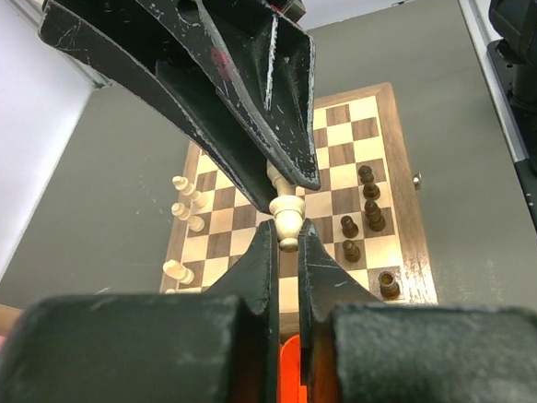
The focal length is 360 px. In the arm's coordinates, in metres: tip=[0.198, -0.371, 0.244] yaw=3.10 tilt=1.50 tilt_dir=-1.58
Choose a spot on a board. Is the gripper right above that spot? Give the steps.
Board: at (356, 126)
Where the gripper would land: (383, 343)
Error right in the picture ≈ 0.006 m (measured parallel to the ground, though from here the point appears left of the landing spot)
Error up in the picture ≈ 0.234 m
Picture right, in the arm's axes = (cos(yaw), sin(yaw)) = (cos(3.10), sin(3.10)) = (-0.999, 0.042)
Picture up, in the arm's axes = (-sin(yaw), cos(yaw)) = (-0.042, -0.999)
Move = error right × picture right + error up × picture up = 0.006 × (-0.999, 0.042) + 0.234 × (-0.042, -0.999) = (-0.016, -0.234) m
Goal = tip + move = (0.198, -0.371) + (-0.016, -0.234) = (0.182, -0.605) m
Length of the move = √((-0.016)² + (-0.234)²) = 0.235 m
Lined up (within 0.02 m)? 0.235 ≥ 0.02, so no
